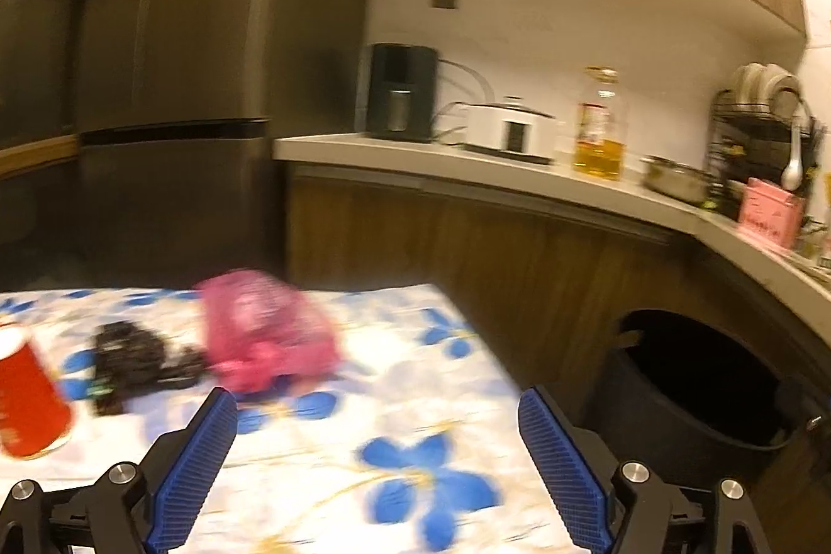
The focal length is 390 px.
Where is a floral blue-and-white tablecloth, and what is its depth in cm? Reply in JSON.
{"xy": [316, 509], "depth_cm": 20.2}
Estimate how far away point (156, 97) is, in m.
0.74
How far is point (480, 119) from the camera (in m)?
0.94
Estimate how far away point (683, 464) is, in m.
0.19
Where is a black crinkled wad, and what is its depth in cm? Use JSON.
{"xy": [134, 367], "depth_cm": 25.1}
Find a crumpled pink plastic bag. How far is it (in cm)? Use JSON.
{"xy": [270, 330], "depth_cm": 28.6}
